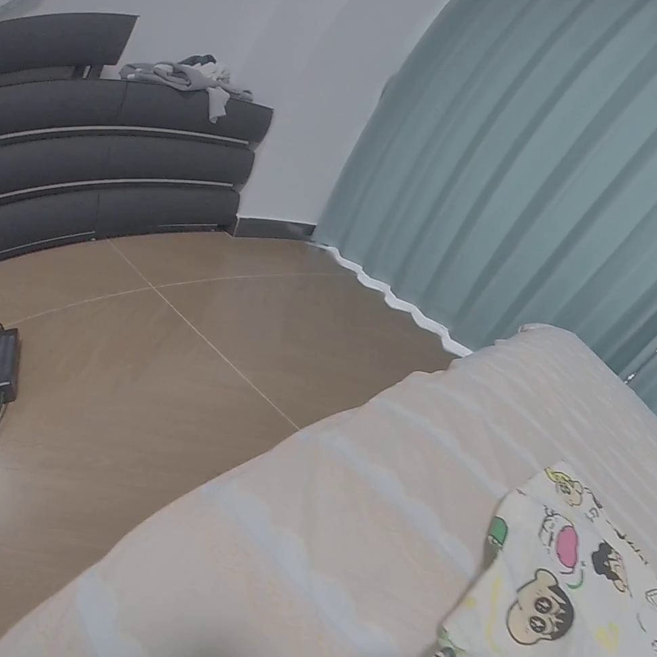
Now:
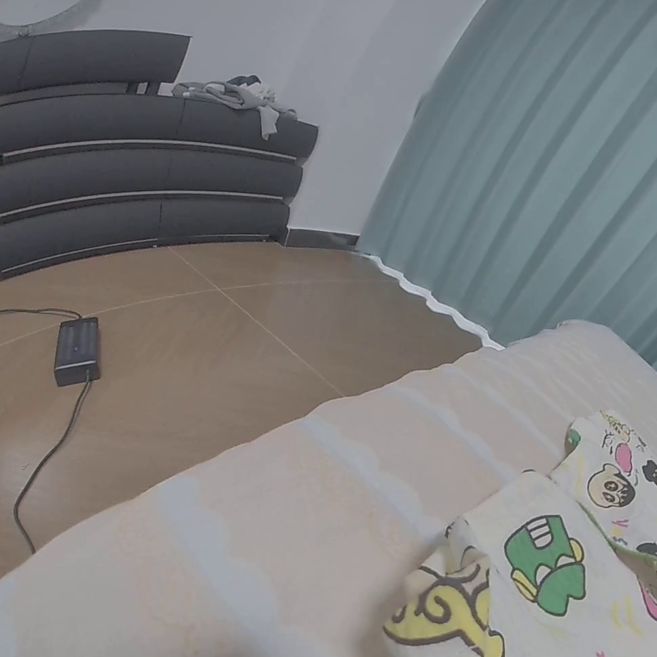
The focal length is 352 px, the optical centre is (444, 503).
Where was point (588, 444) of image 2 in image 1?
[519, 537]
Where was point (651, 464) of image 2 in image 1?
[604, 547]
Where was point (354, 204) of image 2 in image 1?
[310, 191]
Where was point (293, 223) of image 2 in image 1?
[243, 212]
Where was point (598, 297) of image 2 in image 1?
[567, 297]
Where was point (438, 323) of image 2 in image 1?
[396, 321]
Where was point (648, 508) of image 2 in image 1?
[592, 626]
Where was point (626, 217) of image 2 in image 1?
[599, 213]
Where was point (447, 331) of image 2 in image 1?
[405, 330]
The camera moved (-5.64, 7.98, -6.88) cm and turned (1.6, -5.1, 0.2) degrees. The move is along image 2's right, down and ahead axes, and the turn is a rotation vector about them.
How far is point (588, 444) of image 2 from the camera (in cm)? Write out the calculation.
Match in image 1: (519, 537)
Lens distortion: too large to triangulate
Estimated depth: about 29.1 cm
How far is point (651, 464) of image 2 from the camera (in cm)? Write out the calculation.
Match in image 1: (604, 547)
Lens distortion: too large to triangulate
Estimated depth: about 31.3 cm
